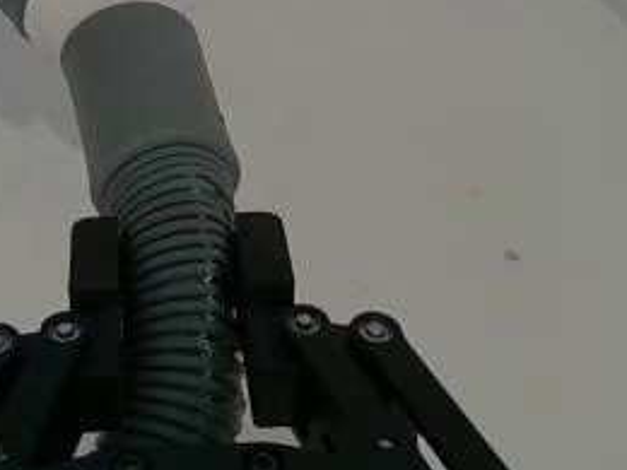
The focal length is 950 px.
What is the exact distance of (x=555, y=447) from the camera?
0.901ft

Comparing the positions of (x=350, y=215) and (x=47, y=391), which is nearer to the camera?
(x=47, y=391)

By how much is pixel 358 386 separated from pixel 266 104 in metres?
0.19

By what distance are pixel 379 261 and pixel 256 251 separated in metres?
0.14

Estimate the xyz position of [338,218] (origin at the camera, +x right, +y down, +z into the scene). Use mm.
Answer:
(7, -5, 291)

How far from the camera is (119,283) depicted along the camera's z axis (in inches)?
5.51

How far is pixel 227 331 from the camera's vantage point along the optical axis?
0.469ft

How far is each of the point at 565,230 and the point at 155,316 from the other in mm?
197

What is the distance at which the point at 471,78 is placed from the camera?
332 millimetres

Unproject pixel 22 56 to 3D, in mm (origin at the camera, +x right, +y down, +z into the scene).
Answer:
(-93, -57, 292)

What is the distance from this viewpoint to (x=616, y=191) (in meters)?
0.32

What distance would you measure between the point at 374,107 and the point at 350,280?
0.215 feet

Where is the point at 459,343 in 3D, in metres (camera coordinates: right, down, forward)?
(0.040, 0.030, 0.282)

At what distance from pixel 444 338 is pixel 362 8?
0.406 feet

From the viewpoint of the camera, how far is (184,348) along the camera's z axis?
13.9 centimetres

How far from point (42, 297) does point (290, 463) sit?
16.6 centimetres

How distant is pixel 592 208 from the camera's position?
317 mm

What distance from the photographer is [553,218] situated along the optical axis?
312 millimetres

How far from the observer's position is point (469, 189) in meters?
0.31

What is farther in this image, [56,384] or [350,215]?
[350,215]
